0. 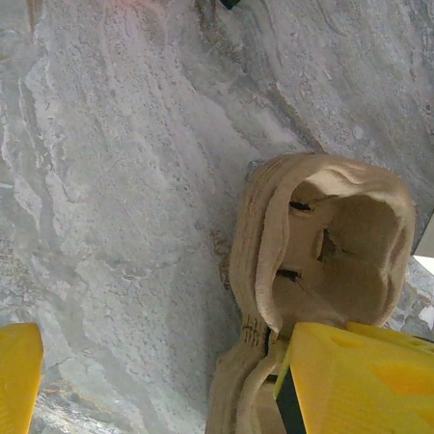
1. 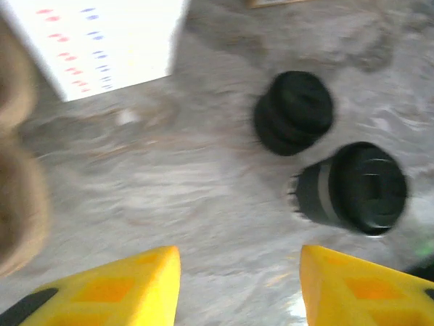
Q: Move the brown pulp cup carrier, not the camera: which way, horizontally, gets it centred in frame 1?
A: right
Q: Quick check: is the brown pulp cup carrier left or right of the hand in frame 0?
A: right
